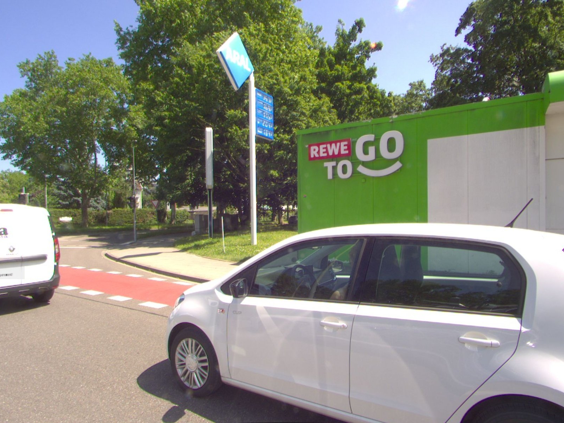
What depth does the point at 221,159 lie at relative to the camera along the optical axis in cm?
2617

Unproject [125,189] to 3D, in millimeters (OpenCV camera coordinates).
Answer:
(-28750, -3941, 63399)

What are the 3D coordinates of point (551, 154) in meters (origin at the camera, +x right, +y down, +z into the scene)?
(5.66, -1.15, 7.33)

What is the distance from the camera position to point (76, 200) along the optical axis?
55700mm

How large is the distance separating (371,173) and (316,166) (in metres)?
1.66

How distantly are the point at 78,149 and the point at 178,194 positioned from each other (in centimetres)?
2154

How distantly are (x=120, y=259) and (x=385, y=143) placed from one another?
10.1 m

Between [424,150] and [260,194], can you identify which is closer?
[424,150]

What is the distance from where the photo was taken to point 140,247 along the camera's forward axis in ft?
58.4

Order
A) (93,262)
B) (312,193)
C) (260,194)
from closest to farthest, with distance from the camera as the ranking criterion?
(312,193)
(93,262)
(260,194)

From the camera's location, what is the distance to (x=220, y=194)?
1081 inches

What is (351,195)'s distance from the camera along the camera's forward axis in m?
9.46

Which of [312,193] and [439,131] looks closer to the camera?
[439,131]

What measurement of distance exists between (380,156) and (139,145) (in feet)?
138

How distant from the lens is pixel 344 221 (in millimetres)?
9555

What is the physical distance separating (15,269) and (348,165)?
752cm

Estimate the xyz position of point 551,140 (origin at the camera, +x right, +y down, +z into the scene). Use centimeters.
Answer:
(567, -144, 736)

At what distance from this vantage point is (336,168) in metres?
9.65

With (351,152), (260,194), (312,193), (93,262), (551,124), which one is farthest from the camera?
(260,194)

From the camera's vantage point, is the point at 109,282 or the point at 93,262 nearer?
the point at 109,282

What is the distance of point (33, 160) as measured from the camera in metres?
37.1

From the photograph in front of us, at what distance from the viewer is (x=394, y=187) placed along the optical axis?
29.0 ft

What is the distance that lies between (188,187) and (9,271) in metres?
16.3
